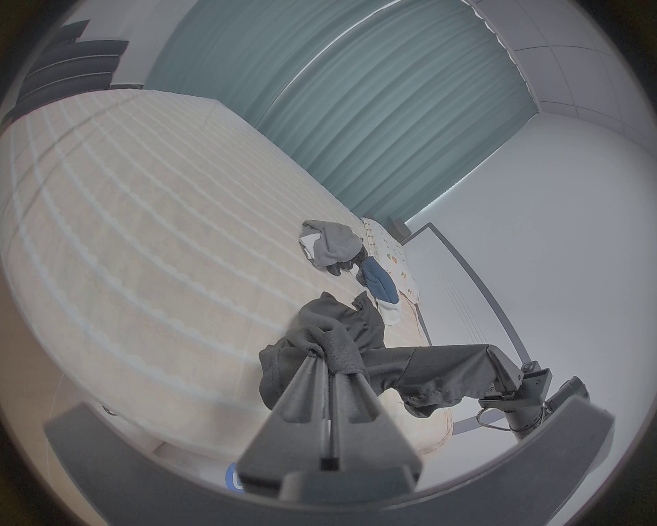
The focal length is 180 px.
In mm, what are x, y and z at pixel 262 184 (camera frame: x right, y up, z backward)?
(-251, 299, -626)

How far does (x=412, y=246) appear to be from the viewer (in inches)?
57.12

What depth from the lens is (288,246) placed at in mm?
523

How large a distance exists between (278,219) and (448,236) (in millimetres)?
1303

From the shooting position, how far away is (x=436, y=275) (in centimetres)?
110.5

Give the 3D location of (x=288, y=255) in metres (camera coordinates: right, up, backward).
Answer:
(-0.111, 0.021, -0.496)

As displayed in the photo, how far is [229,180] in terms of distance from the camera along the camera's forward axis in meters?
0.49

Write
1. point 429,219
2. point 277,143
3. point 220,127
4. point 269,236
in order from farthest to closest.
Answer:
point 429,219 → point 277,143 → point 220,127 → point 269,236

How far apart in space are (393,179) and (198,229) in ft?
5.52

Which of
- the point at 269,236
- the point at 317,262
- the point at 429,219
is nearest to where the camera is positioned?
the point at 269,236

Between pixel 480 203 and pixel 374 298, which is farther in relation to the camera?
pixel 480 203

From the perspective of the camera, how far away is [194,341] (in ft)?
0.69

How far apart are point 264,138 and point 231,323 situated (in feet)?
4.17

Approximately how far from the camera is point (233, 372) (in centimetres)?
22.6

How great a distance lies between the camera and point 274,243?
48.2 centimetres

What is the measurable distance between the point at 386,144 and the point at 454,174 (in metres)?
0.78

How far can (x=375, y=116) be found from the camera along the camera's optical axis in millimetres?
1197

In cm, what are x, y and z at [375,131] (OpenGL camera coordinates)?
(40.7, 111.8, -127.5)

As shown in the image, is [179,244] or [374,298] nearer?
[179,244]

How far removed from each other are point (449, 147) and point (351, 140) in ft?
3.11

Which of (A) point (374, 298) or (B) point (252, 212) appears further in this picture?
(A) point (374, 298)

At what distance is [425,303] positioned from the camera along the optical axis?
1.04 meters

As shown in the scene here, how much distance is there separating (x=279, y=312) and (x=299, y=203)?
21.90 inches
